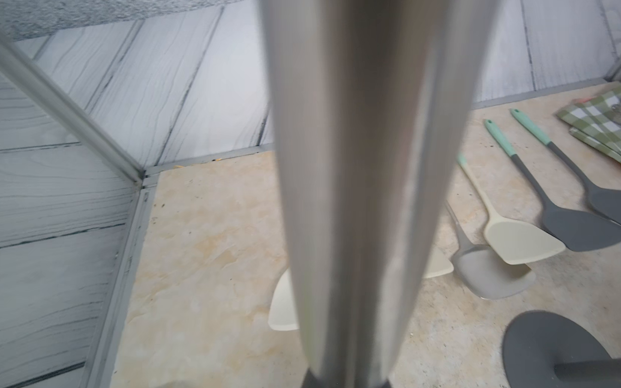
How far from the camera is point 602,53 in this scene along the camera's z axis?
1.662ft

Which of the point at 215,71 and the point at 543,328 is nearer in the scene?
the point at 543,328

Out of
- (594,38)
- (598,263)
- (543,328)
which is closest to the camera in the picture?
(543,328)

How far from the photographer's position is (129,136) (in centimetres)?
51.9

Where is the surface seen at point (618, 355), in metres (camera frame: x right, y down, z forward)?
(0.404, 0.197, 0.282)

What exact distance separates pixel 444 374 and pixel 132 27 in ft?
2.04

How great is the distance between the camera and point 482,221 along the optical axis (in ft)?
1.32

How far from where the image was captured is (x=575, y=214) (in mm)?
368

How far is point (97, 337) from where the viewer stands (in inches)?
16.47

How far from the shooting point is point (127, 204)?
1.840 ft

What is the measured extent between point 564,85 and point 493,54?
0.25 metres

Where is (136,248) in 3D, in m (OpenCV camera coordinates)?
(-0.306, 0.092, 0.488)

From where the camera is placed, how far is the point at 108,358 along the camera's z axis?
39.5cm

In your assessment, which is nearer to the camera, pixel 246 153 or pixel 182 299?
pixel 182 299

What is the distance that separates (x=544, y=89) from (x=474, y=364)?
0.62 metres

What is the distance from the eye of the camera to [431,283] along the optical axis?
0.37 meters

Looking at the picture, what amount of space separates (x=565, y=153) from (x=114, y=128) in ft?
2.80

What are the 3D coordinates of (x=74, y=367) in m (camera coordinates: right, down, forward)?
(-0.342, 0.237, 0.407)

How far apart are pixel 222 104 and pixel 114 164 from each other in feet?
0.81

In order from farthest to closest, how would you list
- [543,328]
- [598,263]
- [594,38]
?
1. [594,38]
2. [598,263]
3. [543,328]

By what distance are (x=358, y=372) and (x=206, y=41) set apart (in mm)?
478

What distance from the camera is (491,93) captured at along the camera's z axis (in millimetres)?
556
